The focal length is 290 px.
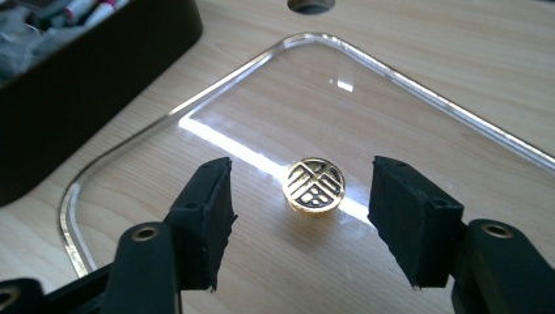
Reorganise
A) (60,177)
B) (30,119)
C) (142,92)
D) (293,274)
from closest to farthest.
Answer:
(293,274) → (30,119) → (60,177) → (142,92)

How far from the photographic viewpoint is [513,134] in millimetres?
191

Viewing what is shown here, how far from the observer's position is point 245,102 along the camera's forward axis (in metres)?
0.225

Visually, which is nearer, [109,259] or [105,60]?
[109,259]

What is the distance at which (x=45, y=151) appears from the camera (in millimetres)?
191

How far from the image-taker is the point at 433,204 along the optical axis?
6.9 cm

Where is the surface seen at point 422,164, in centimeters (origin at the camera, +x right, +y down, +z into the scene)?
(9.4, 0.5, 18.4)

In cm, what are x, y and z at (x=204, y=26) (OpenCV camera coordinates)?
(-7.3, -13.2, 28.7)

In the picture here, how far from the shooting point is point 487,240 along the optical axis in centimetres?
6.2

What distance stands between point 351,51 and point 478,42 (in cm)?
10.9

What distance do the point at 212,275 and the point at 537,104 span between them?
25.1 cm

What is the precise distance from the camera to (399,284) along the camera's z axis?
0.147 metres

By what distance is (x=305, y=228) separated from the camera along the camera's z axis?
0.548 ft

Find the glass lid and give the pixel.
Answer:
[262, 131]

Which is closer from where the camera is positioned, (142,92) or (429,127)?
(429,127)

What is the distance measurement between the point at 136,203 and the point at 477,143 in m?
0.228

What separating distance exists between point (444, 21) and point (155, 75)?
0.267m

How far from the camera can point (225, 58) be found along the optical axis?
0.844ft
